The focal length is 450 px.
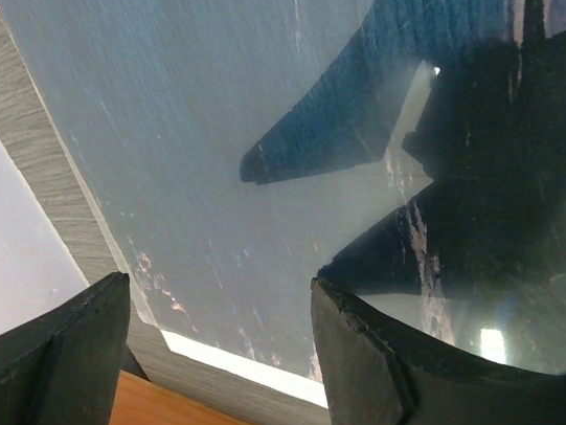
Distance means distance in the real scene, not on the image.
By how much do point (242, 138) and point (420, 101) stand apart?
51 mm

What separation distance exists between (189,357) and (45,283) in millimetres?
164

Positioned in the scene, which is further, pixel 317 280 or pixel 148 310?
pixel 148 310

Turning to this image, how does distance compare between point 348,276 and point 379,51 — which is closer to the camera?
point 379,51

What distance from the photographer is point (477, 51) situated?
0.090 m

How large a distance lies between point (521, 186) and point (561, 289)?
0.027 meters

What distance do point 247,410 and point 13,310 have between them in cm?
19.7

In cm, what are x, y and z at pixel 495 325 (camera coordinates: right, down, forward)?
(5.5, 2.9, 12.3)

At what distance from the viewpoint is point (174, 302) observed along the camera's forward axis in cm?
20.8

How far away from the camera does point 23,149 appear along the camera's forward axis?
21.2cm

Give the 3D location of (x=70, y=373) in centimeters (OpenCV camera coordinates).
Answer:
(-4.2, 3.2, 8.4)

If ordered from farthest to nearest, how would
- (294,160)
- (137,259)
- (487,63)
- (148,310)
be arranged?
(148,310)
(137,259)
(294,160)
(487,63)

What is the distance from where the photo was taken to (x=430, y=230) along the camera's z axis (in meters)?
0.117

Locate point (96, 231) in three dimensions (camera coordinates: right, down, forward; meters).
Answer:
(-0.095, 0.010, 0.221)

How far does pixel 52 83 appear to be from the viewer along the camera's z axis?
6.41 inches

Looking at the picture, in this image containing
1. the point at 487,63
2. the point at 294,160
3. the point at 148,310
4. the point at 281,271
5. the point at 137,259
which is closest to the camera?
the point at 487,63

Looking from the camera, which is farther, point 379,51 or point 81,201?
point 81,201

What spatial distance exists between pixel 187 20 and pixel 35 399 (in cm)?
9.5

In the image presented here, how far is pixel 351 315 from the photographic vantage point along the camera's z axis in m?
0.105

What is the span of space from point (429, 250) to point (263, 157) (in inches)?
2.01

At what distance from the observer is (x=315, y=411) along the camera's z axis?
207 millimetres

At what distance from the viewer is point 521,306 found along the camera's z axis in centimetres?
11.6

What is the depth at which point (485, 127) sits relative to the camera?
97 millimetres
